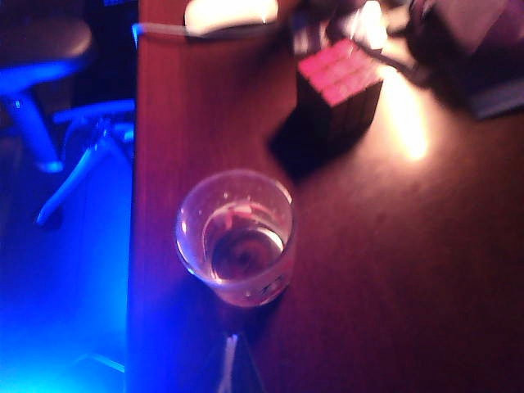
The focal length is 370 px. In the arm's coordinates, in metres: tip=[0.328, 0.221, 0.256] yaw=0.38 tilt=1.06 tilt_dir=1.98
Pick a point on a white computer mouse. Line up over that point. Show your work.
White computer mouse: at (206, 16)
Going straight down, the gripper lands at: (269, 382)
Offset right in the image: about -0.084 m
Offset up in the image: about 0.387 m
Image right, in the arm's axes = (cos(yaw), sin(yaw)) = (cos(0.38), sin(0.38)) = (0.929, 0.371)
Image up, in the arm's axes = (-sin(yaw), cos(yaw)) = (-0.371, 0.929)
Move = offset right * image right + offset up * image up = -0.084 * (0.929, 0.371) + 0.387 * (-0.371, 0.929) = (-0.222, 0.328) m
New position = tip + move = (0.328, 0.221) + (-0.222, 0.328) = (0.106, 0.549) m
Distance to move = sqrt((-0.222)^2 + 0.328^2) = 0.396 m
Already lined up (within 0.02 m)? 0.396 >= 0.02, so no
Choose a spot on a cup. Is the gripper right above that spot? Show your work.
Cup: at (235, 220)
Going straight down, the gripper lands at: (269, 382)
Offset right in the image: about -0.029 m
Offset up in the image: about 0.115 m
Image right, in the arm's axes = (cos(yaw), sin(yaw)) = (cos(0.38), sin(0.38)) = (0.929, 0.371)
Image up, in the arm's axes = (-sin(yaw), cos(yaw)) = (-0.371, 0.929)
Move = offset right * image right + offset up * image up = -0.029 * (0.929, 0.371) + 0.115 * (-0.371, 0.929) = (-0.070, 0.096) m
New position = tip + move = (0.328, 0.221) + (-0.070, 0.096) = (0.258, 0.317) m
Distance to move = sqrt((-0.070)^2 + 0.096^2) = 0.119 m
Lined up (within 0.02 m)? 0.119 >= 0.02, so no
